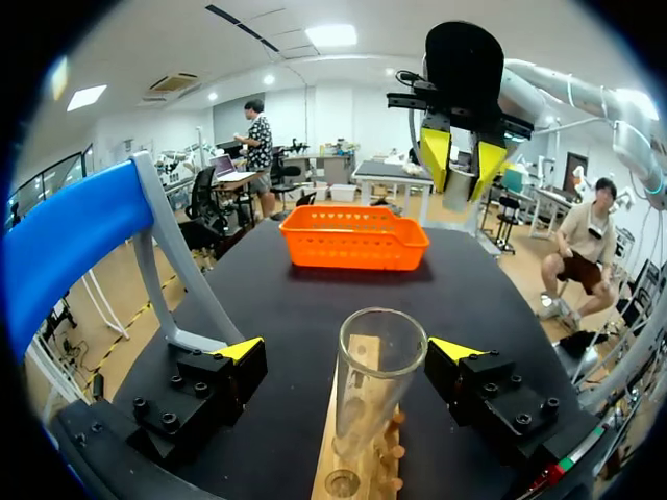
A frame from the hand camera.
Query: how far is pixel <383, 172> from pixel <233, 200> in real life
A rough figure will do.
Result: about 2.1 meters
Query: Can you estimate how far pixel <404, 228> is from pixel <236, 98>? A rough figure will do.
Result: about 6.2 meters
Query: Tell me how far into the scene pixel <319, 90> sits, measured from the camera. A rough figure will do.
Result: about 3.8 meters
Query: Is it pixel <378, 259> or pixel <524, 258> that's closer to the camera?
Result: pixel <378, 259>
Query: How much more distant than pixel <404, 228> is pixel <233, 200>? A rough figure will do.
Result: about 2.2 meters
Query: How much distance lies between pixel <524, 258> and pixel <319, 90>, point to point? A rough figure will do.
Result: about 5.0 meters
